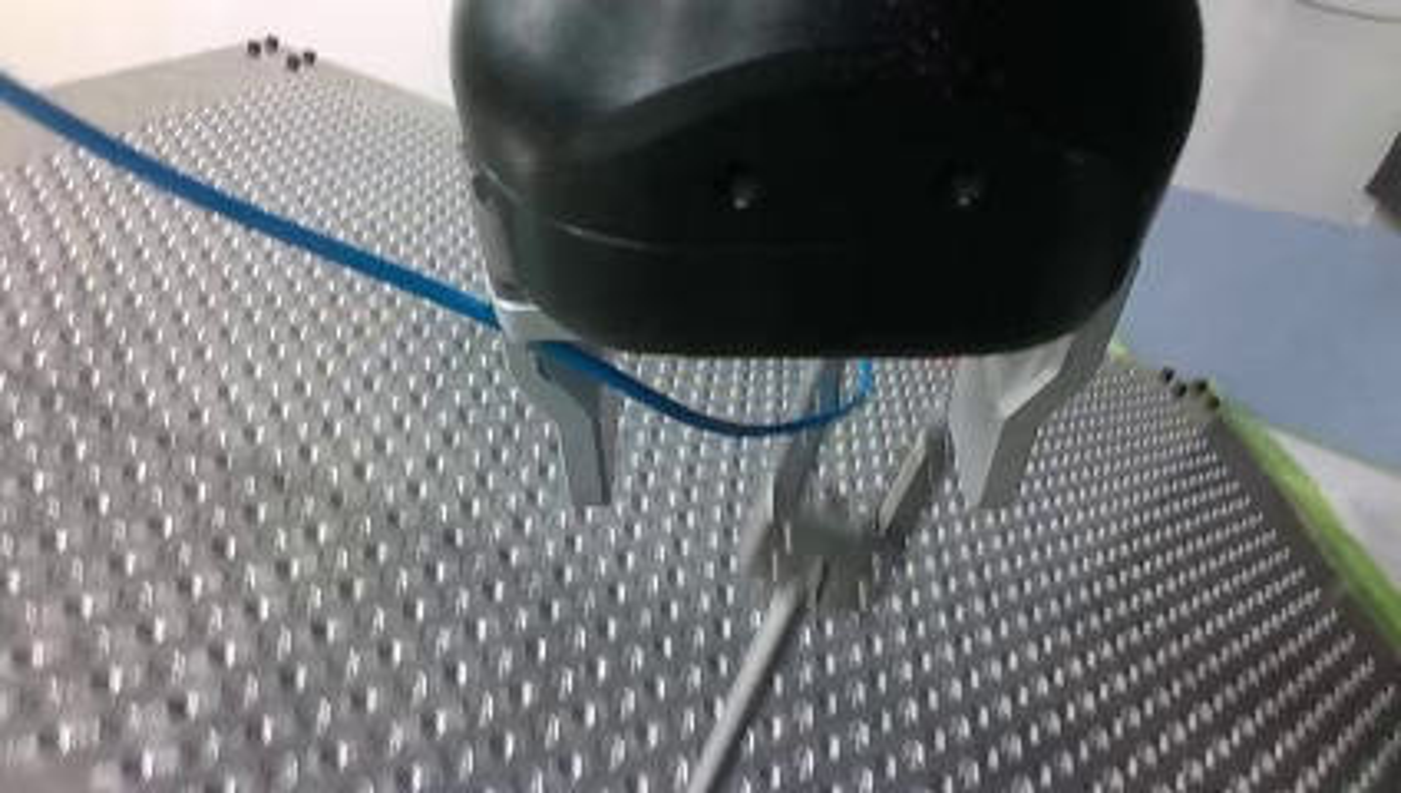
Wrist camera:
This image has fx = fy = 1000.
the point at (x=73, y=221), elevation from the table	0.0 inches.
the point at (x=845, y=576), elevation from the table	4.5 inches.
